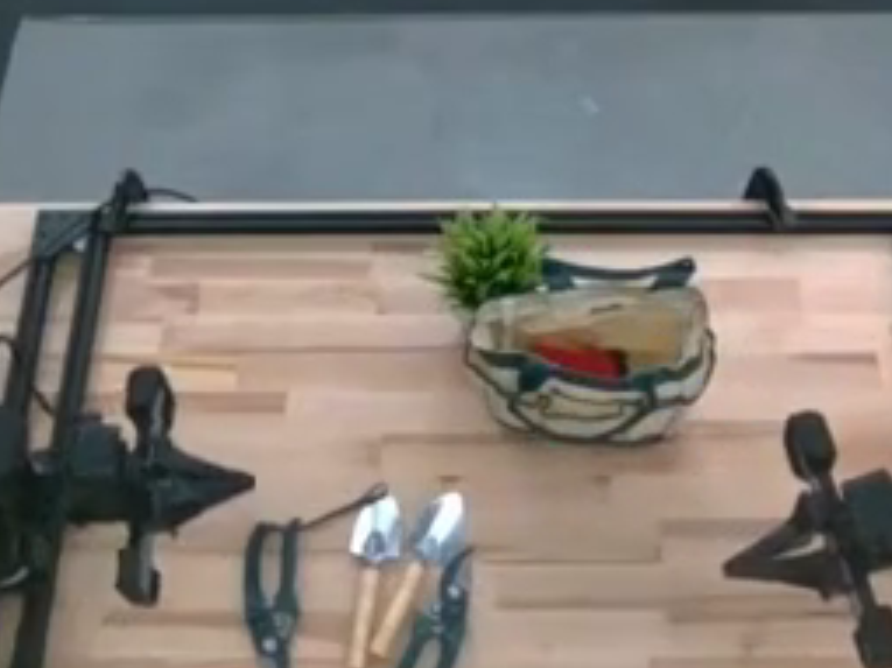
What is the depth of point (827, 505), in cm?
79.5
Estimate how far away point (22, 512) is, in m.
0.856
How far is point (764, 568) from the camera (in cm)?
79.8
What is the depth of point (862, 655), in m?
0.796
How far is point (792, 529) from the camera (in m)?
0.799
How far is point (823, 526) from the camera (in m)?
0.802
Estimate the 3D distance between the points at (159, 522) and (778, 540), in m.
0.461
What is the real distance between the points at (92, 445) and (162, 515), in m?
0.079
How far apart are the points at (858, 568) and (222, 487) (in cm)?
48.0
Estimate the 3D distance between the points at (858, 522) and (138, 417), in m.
0.552
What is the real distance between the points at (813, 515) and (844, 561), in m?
0.040
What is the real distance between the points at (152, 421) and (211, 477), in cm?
7.2
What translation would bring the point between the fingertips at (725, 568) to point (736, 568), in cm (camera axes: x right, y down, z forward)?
0.6, -0.1, -0.7
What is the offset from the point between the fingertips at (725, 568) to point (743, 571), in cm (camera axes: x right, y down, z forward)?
1.0, 0.1, -1.0
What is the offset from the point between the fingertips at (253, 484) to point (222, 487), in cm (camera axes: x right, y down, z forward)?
-2.2, 0.2, -1.1
